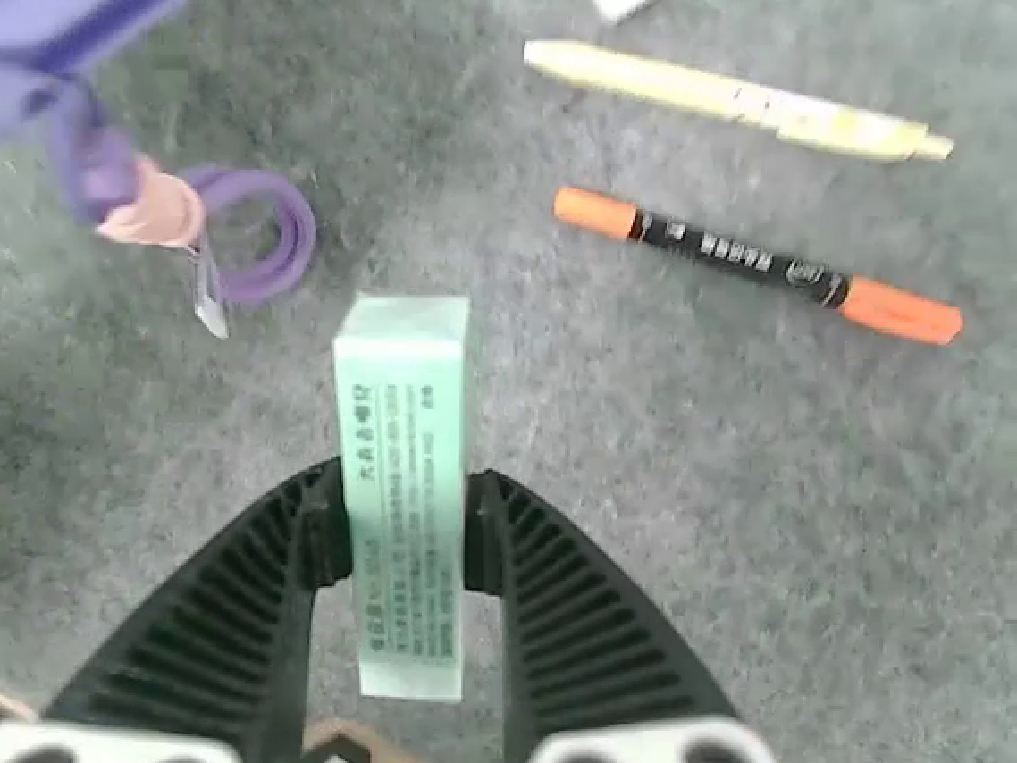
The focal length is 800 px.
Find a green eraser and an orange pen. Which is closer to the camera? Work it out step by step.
Green eraser: at (404, 449), depth: about 11.4 cm
Orange pen: at (758, 259), depth: about 27.0 cm
Comparison: 11.4 < 27.0
Closer to the camera: green eraser
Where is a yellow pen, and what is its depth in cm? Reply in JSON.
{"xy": [731, 100], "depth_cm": 27.2}
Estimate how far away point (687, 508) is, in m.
0.280
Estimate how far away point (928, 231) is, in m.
0.283
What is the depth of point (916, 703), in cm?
28.1
